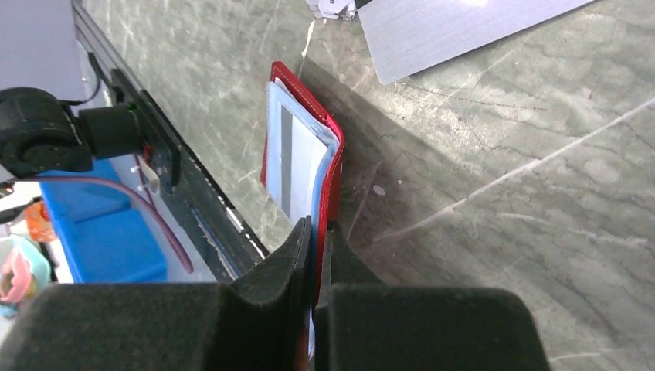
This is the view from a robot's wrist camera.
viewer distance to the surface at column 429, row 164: 160 mm
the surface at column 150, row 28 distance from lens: 355 mm
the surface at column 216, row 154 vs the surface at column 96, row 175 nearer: The surface at column 216, row 154
